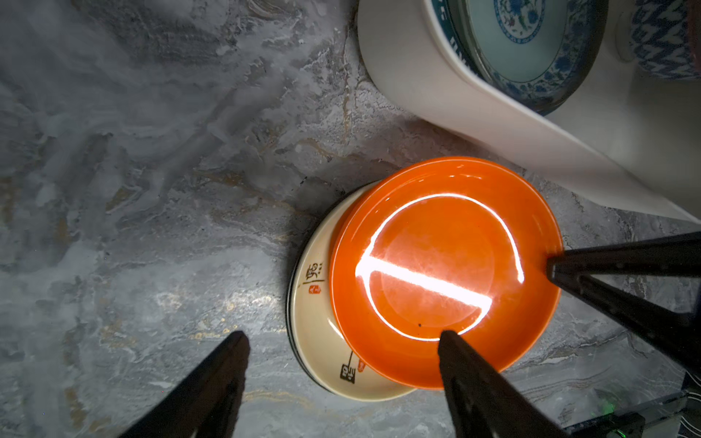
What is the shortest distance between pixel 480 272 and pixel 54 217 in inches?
9.80

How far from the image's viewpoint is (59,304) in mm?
125

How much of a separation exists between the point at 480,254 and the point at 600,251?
6.2cm

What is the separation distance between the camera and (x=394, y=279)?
167 mm

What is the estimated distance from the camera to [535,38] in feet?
0.617

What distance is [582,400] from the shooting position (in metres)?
0.330

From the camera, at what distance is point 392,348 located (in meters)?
0.168

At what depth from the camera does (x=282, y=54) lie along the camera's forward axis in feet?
0.482

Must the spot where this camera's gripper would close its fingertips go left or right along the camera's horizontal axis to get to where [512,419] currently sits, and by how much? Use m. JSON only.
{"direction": "right", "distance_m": 0.039}

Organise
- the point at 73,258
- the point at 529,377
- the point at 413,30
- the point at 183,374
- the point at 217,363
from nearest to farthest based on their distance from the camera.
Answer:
the point at 217,363, the point at 413,30, the point at 73,258, the point at 183,374, the point at 529,377

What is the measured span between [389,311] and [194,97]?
17.1 cm

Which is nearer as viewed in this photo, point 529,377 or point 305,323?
point 305,323

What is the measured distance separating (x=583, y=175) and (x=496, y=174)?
0.281ft

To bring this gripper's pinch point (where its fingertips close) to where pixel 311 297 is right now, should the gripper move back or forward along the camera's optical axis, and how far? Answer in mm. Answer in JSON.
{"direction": "forward", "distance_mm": 66}

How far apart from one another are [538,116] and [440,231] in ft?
0.261

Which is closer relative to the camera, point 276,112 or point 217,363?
point 217,363

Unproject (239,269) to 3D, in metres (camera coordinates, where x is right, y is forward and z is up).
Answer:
(-0.066, 0.154, -0.037)

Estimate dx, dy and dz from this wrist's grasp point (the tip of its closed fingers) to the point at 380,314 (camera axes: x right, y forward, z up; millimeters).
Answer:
(25, 73, -18)

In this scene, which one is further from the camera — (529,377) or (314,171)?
(529,377)

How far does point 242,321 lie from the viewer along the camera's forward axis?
0.521 feet

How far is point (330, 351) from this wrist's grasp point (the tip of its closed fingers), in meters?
0.086

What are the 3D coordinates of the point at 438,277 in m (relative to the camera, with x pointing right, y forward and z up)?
(0.065, 0.172, -0.047)

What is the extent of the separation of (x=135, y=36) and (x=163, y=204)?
79 mm

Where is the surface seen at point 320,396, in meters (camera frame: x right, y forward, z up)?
(-0.019, 0.187, -0.136)

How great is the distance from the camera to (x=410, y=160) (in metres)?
0.188

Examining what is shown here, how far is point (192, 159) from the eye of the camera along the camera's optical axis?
0.138 metres

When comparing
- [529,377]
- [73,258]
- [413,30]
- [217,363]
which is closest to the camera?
[217,363]
